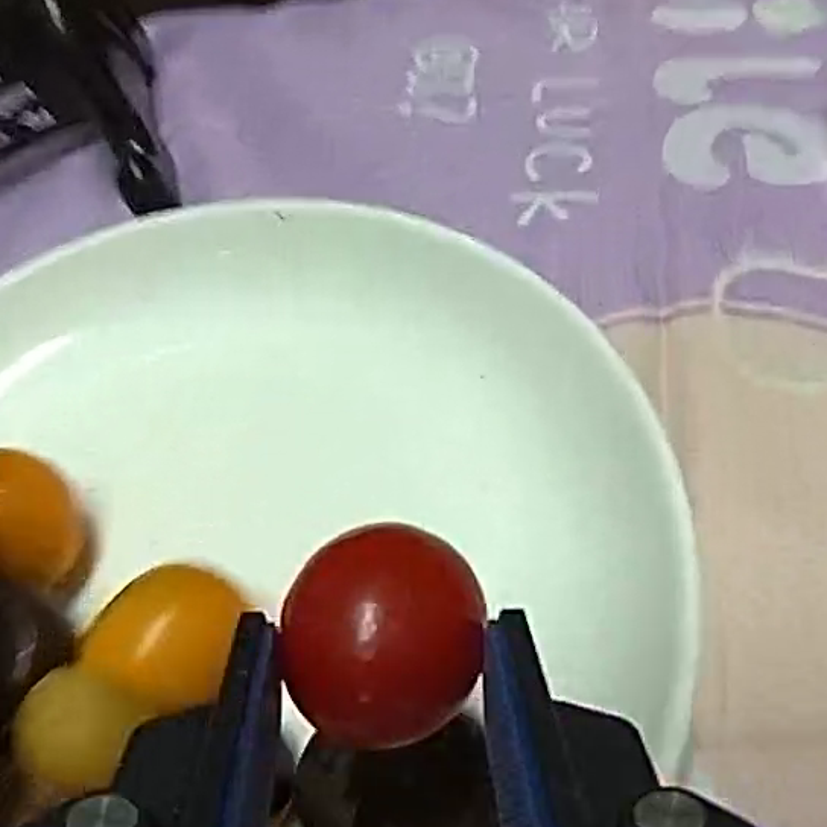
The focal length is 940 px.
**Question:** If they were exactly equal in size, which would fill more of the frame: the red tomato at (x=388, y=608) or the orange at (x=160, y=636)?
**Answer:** The red tomato

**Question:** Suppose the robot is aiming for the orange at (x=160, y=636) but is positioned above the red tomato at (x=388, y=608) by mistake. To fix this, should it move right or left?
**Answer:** Left

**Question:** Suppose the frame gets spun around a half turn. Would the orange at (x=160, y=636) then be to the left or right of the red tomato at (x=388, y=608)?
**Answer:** Right

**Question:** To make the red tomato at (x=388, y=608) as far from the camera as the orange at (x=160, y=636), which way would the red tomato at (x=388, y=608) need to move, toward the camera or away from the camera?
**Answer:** Away from the camera

